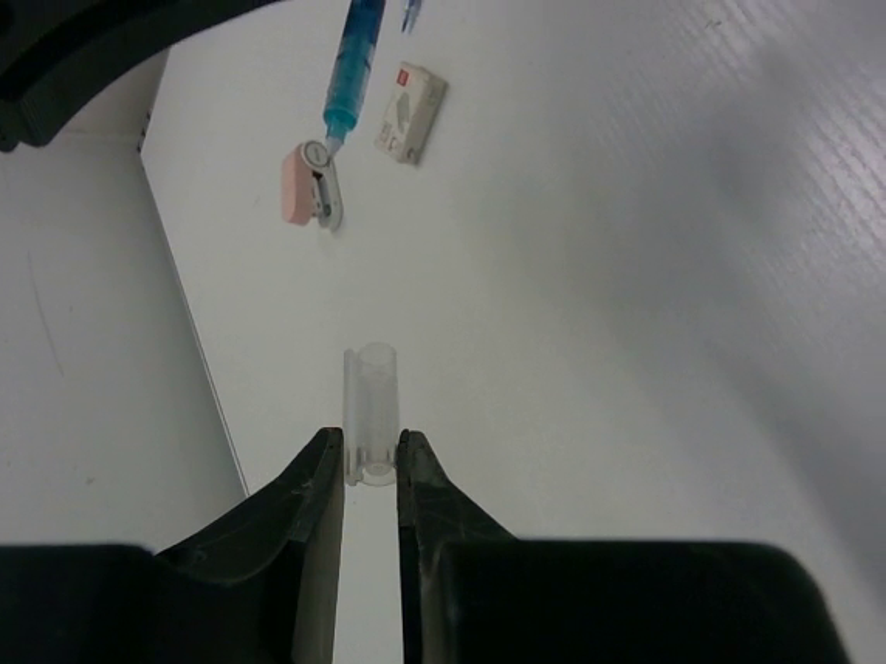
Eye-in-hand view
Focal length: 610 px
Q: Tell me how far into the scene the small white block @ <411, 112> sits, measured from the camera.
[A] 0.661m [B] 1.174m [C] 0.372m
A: [C] 0.372m
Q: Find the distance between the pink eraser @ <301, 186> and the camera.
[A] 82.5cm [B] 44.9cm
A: [B] 44.9cm
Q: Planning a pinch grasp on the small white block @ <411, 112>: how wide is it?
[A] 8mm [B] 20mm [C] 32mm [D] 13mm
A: [C] 32mm
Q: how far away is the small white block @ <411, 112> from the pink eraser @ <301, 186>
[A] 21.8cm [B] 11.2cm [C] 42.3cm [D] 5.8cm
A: [B] 11.2cm
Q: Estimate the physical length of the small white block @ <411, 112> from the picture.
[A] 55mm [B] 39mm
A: [A] 55mm
